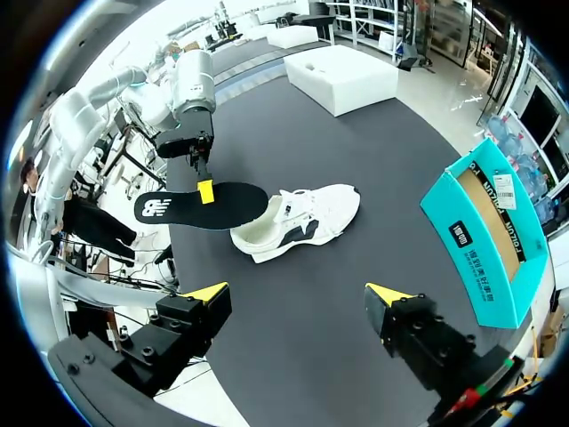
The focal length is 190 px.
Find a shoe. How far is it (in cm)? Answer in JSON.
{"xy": [307, 218], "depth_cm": 35.9}
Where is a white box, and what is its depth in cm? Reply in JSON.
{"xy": [342, 75], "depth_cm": 44.2}
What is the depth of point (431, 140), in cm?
46.6
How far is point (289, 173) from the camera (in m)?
0.504
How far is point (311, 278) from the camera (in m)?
0.394
